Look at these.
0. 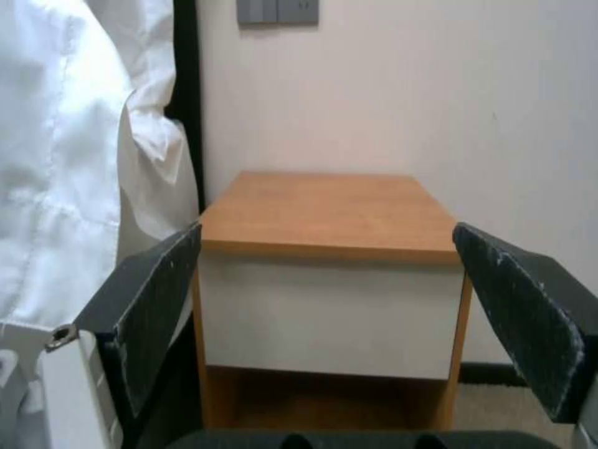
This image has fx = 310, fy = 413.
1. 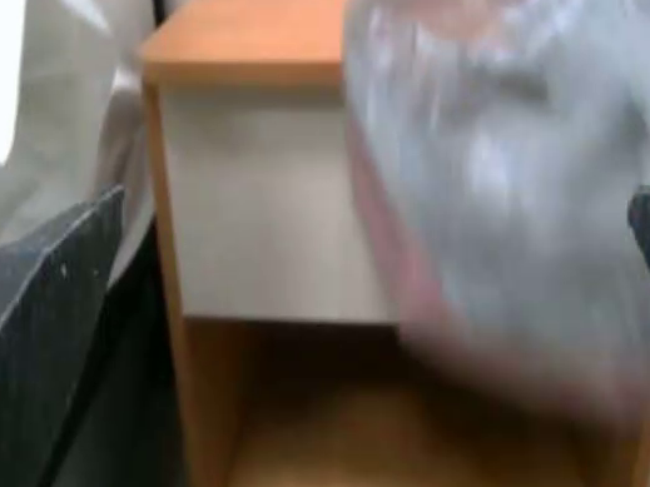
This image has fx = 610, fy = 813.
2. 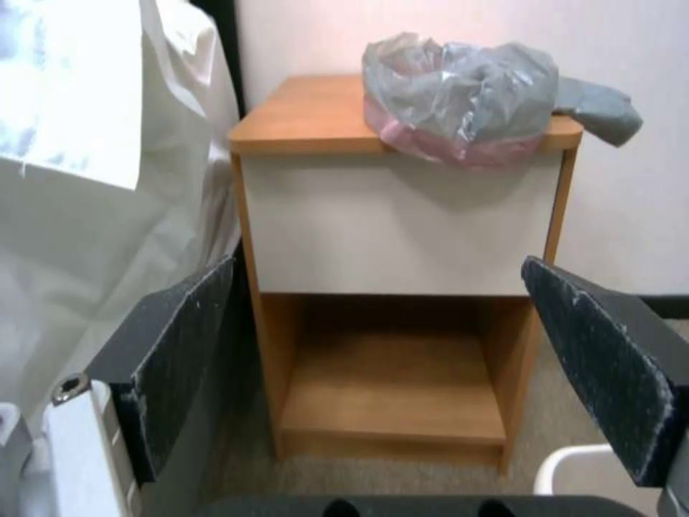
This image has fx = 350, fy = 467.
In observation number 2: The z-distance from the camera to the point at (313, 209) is 41.7cm.
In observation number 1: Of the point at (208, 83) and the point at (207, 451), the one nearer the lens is the point at (208, 83).
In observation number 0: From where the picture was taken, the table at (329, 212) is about 47.2cm away.
